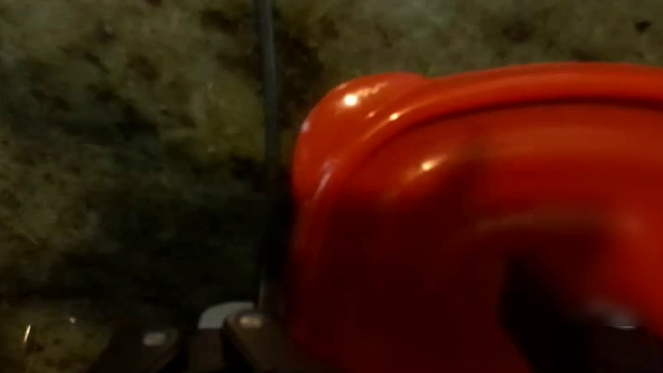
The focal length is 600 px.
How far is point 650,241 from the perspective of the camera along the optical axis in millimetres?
175

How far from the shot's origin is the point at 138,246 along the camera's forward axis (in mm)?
167

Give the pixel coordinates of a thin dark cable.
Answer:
(264,47)

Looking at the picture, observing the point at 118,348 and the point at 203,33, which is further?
the point at 203,33

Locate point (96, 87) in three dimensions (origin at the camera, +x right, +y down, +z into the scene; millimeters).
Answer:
(-61, -25, 152)

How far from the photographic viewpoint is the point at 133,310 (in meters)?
0.173

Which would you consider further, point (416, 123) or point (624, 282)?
point (624, 282)

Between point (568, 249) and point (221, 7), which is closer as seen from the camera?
point (221, 7)

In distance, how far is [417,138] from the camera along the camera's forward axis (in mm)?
154

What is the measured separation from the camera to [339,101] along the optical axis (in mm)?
153

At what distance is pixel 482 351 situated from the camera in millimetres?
178

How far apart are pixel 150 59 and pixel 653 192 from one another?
13.8 cm

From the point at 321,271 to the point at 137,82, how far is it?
69 mm

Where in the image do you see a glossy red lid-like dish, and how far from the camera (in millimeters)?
(574, 137), 160 millimeters

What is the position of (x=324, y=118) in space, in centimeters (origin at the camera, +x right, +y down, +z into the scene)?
(-0.2, -1.7, 15.3)

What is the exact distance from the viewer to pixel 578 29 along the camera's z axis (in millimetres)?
170

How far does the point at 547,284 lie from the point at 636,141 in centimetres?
4.8

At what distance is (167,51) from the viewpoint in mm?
153

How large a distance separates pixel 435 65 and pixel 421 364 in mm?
85
